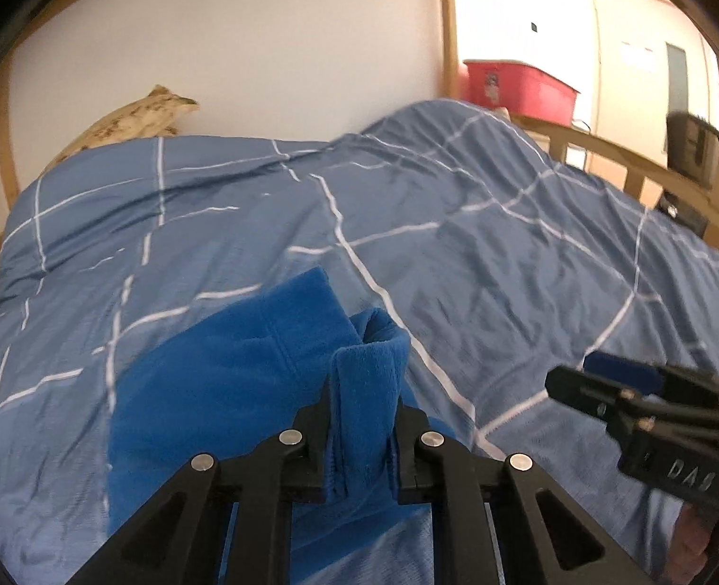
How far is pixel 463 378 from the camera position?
220 millimetres

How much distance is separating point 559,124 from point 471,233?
0.681 meters

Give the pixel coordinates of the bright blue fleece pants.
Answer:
(231,390)

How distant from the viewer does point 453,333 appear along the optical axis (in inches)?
10.34

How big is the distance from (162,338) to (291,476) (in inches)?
10.26

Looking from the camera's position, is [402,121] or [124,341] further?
[402,121]

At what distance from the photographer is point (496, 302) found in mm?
286

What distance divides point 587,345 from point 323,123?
3.424 feet

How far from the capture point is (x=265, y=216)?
0.396 meters

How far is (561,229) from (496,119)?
541 mm

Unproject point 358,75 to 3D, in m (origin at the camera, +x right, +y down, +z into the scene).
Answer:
(-0.005, -0.824, 0.881)

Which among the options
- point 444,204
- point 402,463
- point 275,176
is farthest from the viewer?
point 275,176

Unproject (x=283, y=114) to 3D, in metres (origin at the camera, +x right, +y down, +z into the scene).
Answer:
(-0.265, -0.632, 0.867)

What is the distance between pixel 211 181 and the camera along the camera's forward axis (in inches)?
23.16

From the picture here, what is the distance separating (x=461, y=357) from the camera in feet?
0.777

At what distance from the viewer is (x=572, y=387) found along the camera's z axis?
103 mm

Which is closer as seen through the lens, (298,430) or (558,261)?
(298,430)

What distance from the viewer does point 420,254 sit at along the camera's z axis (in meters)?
0.369
